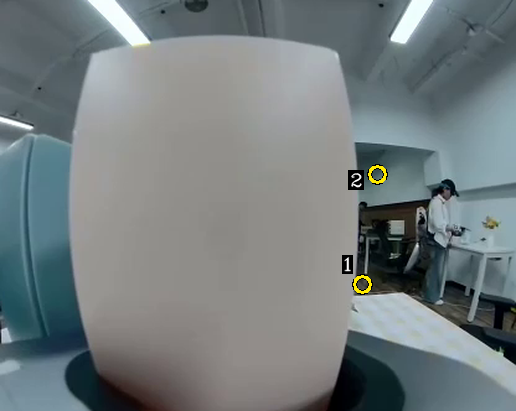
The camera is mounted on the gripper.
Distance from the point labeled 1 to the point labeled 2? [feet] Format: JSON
{"value_ft": 9.9}

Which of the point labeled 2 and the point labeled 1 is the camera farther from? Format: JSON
{"value": "point labeled 2"}

